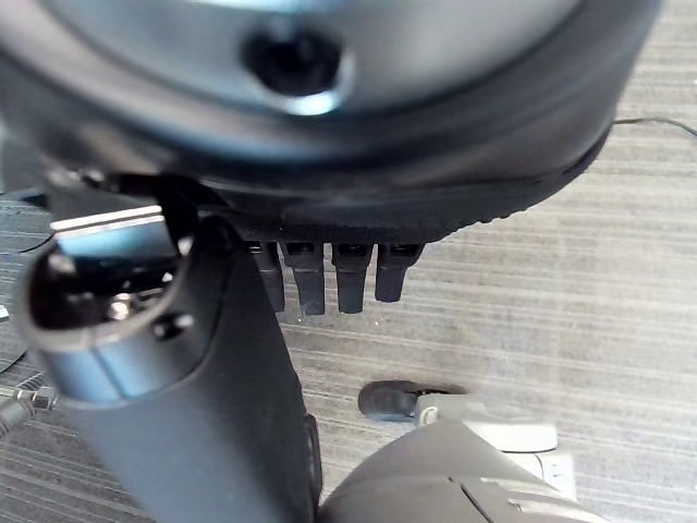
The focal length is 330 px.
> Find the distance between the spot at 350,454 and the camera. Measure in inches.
roughly 22.5 inches
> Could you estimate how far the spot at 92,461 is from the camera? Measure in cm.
roughly 72.3 centimeters
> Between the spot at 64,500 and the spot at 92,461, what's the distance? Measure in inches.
roughly 4.7 inches
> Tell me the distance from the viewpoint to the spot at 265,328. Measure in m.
roughly 0.067 meters
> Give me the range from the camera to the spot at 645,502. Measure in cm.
roughly 49.0 centimeters
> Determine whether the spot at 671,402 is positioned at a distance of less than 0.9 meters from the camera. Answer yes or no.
yes
